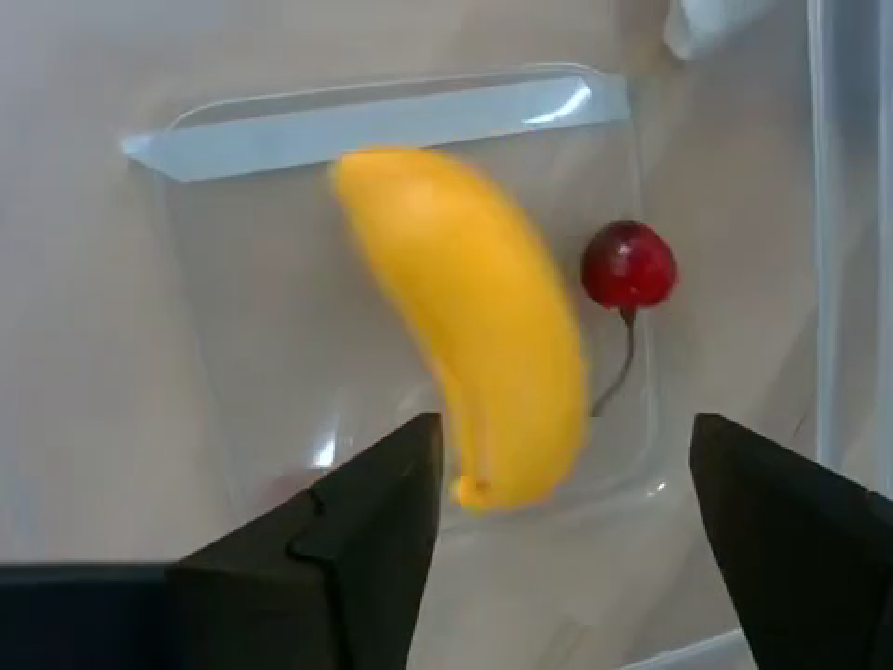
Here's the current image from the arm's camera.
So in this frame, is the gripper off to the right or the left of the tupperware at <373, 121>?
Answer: right
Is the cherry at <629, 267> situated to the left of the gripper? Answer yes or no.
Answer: no
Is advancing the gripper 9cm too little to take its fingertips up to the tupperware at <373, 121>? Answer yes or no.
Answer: no
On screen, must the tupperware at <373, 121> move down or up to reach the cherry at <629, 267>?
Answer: down
